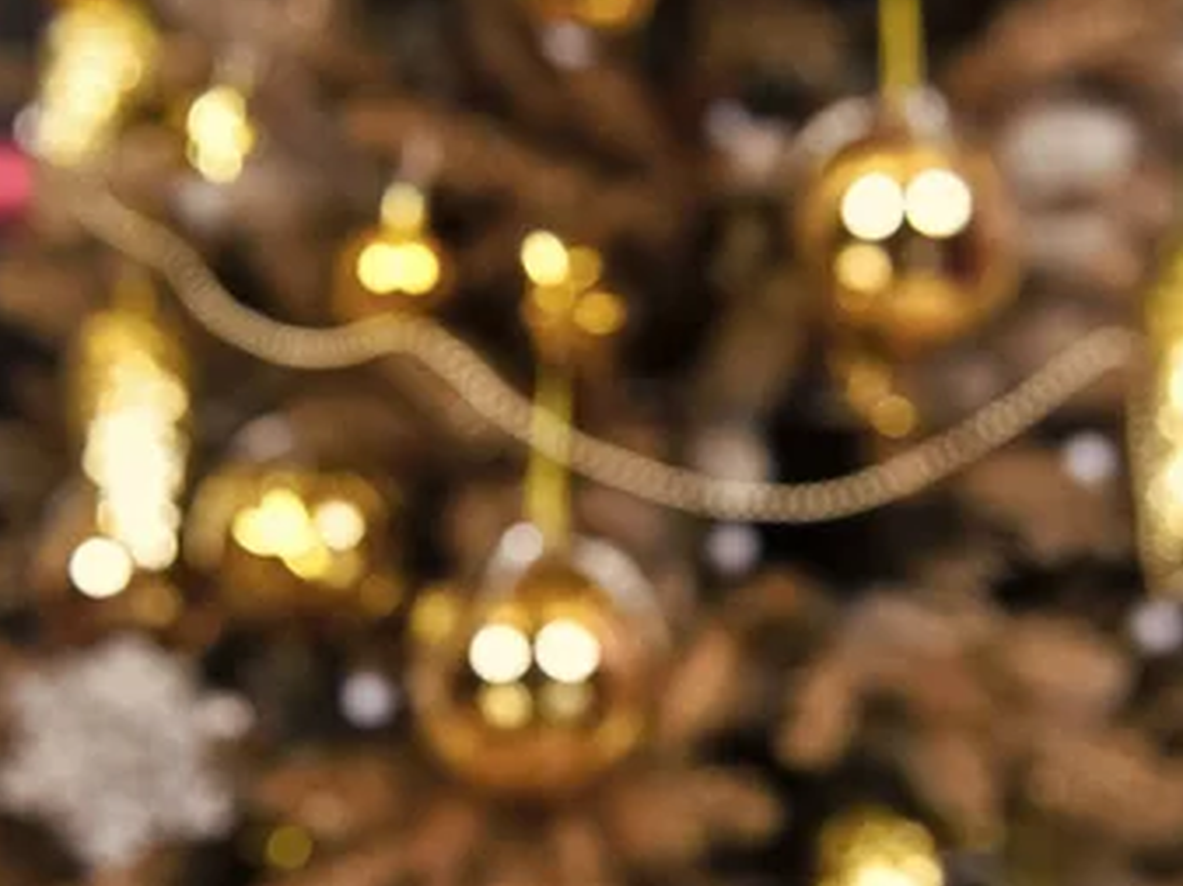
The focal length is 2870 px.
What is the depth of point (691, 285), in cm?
96.1
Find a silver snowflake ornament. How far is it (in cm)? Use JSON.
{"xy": [120, 751], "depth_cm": 88.5}
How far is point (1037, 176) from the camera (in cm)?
90.8
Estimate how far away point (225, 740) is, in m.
0.899
